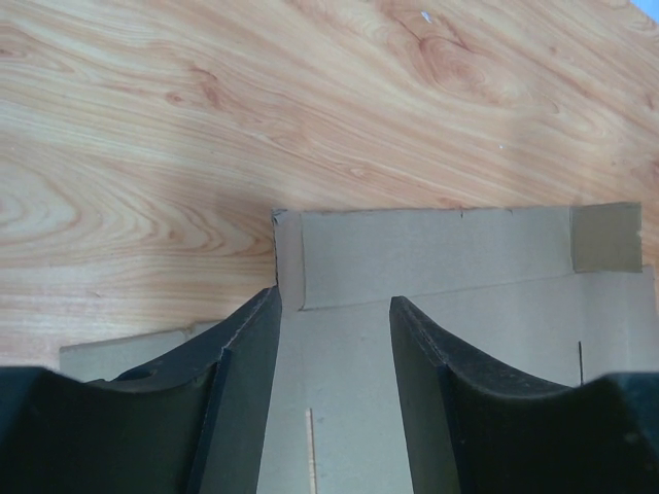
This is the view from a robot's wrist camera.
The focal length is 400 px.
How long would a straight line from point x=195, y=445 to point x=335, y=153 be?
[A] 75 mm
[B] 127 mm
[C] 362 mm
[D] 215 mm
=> D
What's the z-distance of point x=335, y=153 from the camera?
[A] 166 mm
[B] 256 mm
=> B
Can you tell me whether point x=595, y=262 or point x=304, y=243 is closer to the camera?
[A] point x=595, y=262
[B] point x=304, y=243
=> B
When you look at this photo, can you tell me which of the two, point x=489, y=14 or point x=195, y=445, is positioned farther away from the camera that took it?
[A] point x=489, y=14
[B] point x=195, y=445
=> A
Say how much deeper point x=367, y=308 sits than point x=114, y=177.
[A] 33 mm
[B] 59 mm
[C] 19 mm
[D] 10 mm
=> B
